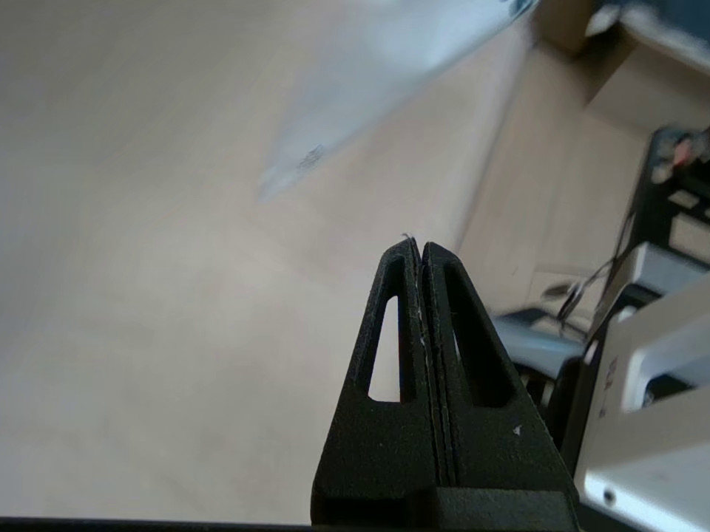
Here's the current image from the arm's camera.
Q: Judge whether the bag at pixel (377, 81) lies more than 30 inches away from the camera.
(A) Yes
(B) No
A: B
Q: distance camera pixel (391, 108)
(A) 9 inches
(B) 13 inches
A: B
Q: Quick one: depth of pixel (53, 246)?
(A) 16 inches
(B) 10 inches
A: B
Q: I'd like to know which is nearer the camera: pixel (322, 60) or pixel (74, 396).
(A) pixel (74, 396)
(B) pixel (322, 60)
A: A
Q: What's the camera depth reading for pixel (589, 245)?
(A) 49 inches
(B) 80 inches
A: A
